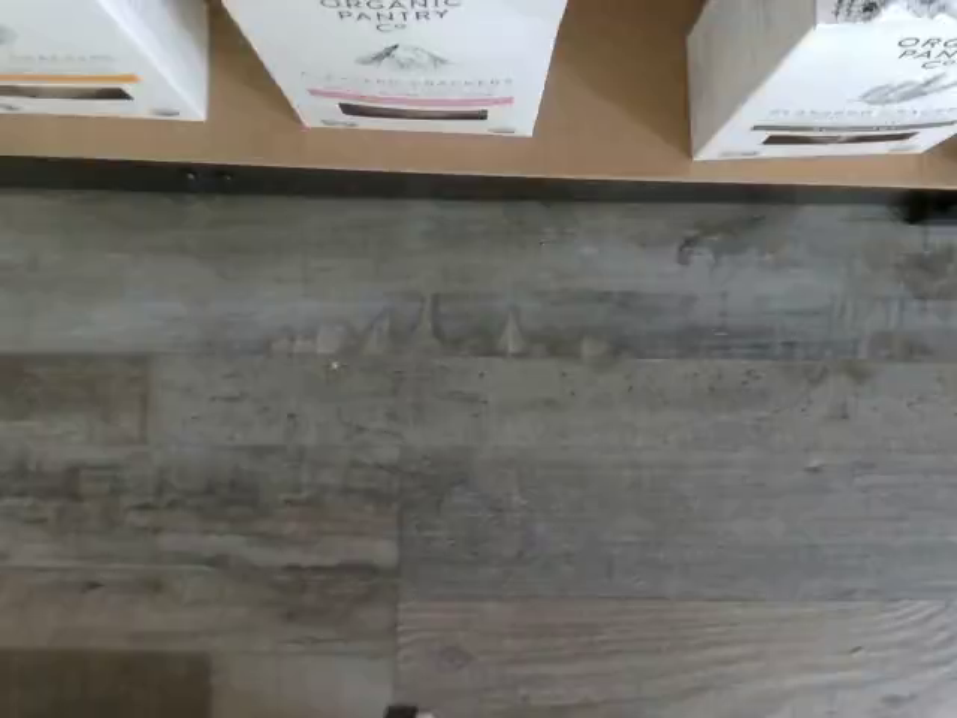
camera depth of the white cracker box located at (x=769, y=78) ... 34.6 cm
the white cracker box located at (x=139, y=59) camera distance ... 38.8 cm
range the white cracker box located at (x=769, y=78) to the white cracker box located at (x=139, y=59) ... 26.1 cm
